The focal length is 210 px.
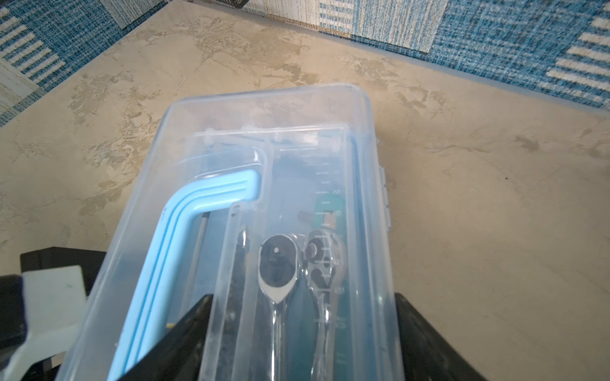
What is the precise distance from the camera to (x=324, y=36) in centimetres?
37.6

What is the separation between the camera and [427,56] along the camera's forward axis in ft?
1.092

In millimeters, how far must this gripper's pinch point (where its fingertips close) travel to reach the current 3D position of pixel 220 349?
49

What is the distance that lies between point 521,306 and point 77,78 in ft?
2.424

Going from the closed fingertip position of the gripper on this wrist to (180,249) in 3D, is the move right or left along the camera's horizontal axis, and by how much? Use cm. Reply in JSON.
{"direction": "left", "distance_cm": 6.1}

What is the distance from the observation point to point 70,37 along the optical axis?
46.2 centimetres

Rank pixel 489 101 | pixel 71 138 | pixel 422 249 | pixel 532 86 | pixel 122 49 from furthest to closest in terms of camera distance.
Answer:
pixel 122 49 > pixel 71 138 > pixel 532 86 > pixel 489 101 > pixel 422 249

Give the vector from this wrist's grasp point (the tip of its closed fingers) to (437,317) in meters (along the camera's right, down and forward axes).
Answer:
(0.115, 0.052, 0.086)

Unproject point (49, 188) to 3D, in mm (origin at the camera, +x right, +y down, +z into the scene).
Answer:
(-364, 1, 309)

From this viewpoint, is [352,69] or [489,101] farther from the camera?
[352,69]

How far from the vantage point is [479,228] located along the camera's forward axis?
0.205m

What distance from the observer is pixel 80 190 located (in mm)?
299

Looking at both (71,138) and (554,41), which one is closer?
(554,41)

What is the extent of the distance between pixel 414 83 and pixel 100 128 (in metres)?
0.490

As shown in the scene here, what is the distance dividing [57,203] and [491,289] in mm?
515

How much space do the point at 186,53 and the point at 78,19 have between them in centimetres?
28.2

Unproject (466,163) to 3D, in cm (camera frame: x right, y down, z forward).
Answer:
(18.0, -2.5, 23.5)

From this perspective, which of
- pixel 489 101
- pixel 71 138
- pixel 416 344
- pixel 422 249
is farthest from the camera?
pixel 71 138

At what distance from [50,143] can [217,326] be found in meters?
0.473

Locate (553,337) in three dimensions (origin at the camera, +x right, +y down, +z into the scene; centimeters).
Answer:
(19.4, 10.8, 16.5)

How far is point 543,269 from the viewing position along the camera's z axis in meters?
0.184

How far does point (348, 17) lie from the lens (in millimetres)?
361

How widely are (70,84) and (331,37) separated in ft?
1.687

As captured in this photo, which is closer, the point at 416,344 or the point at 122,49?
the point at 416,344

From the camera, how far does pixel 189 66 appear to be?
0.390 m

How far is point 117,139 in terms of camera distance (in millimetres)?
333

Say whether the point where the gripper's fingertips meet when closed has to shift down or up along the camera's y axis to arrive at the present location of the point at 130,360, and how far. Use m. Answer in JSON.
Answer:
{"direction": "down", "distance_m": 0.018}
